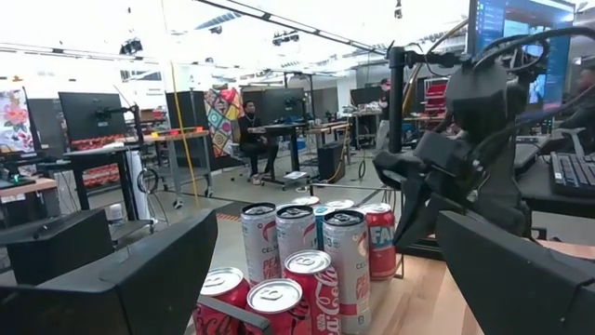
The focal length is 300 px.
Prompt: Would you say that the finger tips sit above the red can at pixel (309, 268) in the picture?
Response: Yes

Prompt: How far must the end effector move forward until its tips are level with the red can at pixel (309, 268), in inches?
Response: 7.2in

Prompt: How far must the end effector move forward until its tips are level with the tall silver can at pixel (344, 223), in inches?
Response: 9.5in

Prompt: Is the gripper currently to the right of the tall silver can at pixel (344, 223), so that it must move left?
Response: No

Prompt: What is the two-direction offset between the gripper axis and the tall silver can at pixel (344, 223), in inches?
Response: Right by 1.8in and down by 5.5in

